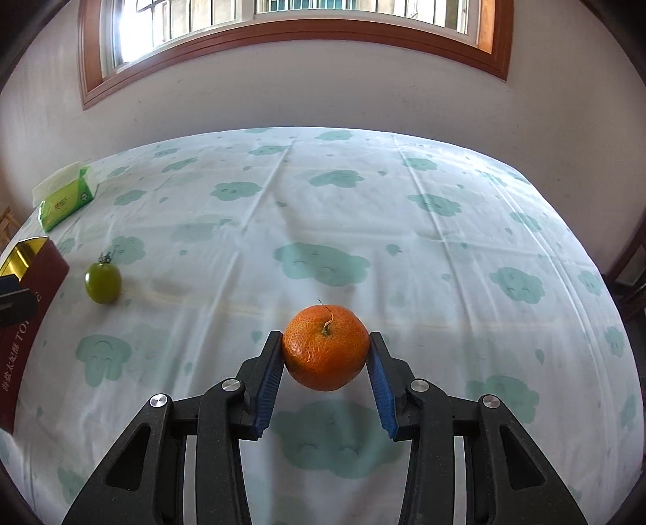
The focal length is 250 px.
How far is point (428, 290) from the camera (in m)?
0.174
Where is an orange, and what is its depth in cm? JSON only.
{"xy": [326, 343], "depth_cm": 9.7}
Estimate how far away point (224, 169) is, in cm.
30.5
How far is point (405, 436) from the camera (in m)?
0.062
